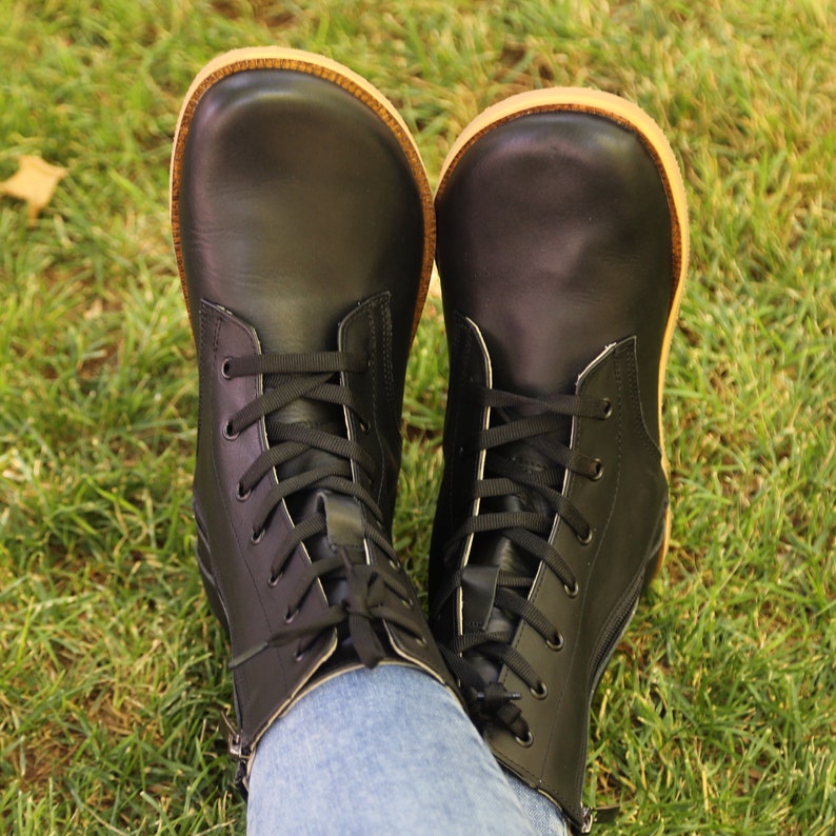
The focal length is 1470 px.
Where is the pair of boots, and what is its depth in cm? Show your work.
Pixel: (513, 412)
Opposite edges: (355, 75), (576, 828)
Apparent size = √((576 - 355)² + (828 - 75)²) = 785 px
Physical size ≈ 31.7 cm
Distance = focal length × physical size / apparent size = 1470 × 31.7 / 785 = 59.4 cm
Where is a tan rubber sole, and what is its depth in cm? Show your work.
Pixel: (663, 167)
Opposite edges: (554, 87), (668, 542)
Apparent size = √((668 - 554)² + (542 - 87)²) = 469 px
Physical size ≈ 19.0 cm
Distance = focal length × physical size / apparent size = 1470 × 19.0 / 469 = 59.6 cm
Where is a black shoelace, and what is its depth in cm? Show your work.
Pixel: (521, 533)
Opposite edges: (493, 719), (540, 400)
Apparent size = √((540 - 493)² + (719 - 400)²) = 322 px
Physical size ≈ 12.8 cm
Distance = focal length × physical size / apparent size = 1470 × 12.8 / 322 = 58.4 cm
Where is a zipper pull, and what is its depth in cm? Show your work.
Pixel: (234, 740)
Opposite edges: (222, 712), (242, 759)
Apparent size = √((242 - 222)² + (759 - 712)²) = 51 px
Physical size ≈ 1.9 cm
Distance = focal length × physical size / apparent size = 1470 × 1.9 / 51 = 54.8 cm
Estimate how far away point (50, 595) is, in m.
0.628
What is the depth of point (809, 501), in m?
0.637
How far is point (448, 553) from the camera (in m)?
0.586
